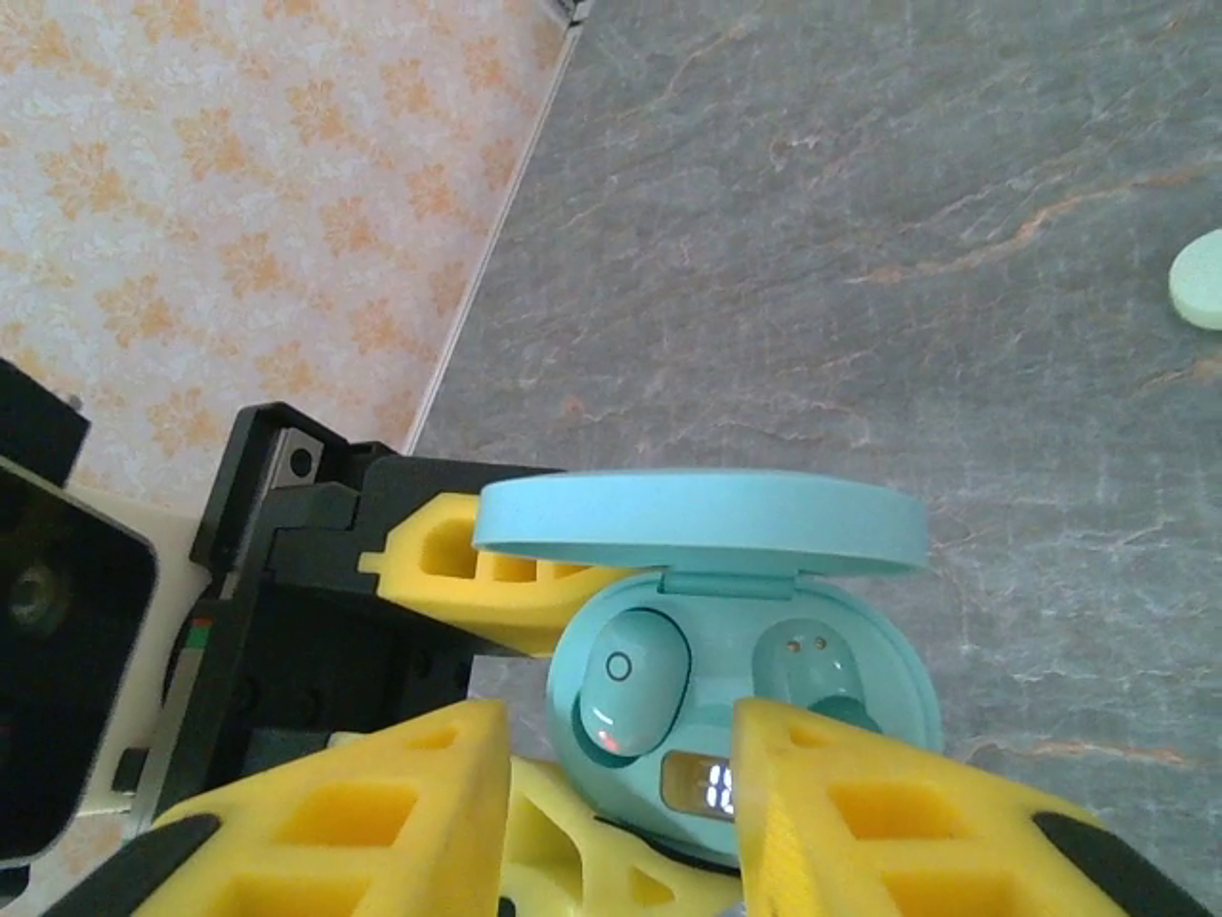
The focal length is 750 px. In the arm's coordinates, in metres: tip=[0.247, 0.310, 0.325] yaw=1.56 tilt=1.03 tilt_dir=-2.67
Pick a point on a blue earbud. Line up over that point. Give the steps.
Blue earbud: at (638, 667)
Going straight down, the gripper lands at: (702, 738)
Gap right in the image: about -0.006 m
Gap up in the image: about 0.009 m
Image right, in the arm's axes = (cos(yaw), sin(yaw)) = (cos(1.56), sin(1.56)) = (0.011, 1.000)
Image up, in the arm's axes = (-sin(yaw), cos(yaw)) = (-1.000, 0.011)
Move = gap right * image right + gap up * image up = -0.006 * (0.011, 1.000) + 0.009 * (-1.000, 0.011) = (-0.009, -0.006) m
Goal = tip + move = (0.247, 0.310) + (-0.009, -0.006) = (0.238, 0.304) m
Distance to move = sqrt((-0.009)^2 + (-0.006)^2) = 0.011 m
Lined up to begin with (within 0.02 m)? 0.011 < 0.02, so yes
